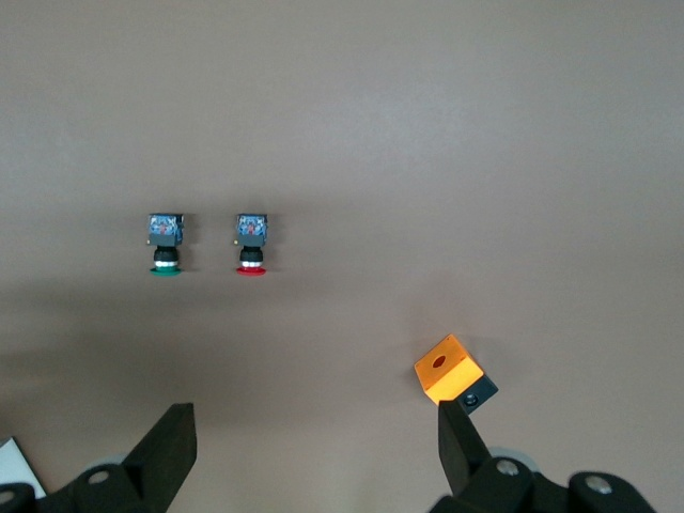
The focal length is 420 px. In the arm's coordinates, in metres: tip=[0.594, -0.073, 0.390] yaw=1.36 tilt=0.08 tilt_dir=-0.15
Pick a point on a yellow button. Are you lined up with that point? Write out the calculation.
Yellow button: pixel (447, 371)
Where the gripper would land: (331, 244)
Error right in the picture ≈ 0.144 m
Error up in the picture ≈ -0.155 m
Picture right, in the arm's axes = (cos(yaw), sin(yaw)) = (cos(1.36), sin(1.36)) = (0.209, 0.978)
Picture up, in the arm's axes = (-sin(yaw), cos(yaw)) = (-0.978, 0.209)
Move = error right × picture right + error up × picture up = 0.144 × (0.209, 0.978) + (-0.155) × (-0.978, 0.209) = (0.182, 0.108) m
Goal = tip + move = (0.594, -0.073) + (0.182, 0.108) = (0.776, 0.035) m
Length of the move = √(0.182² + 0.108²) = 0.212 m
Lined up (within 0.02 m)? 0.212 ≥ 0.02, so no
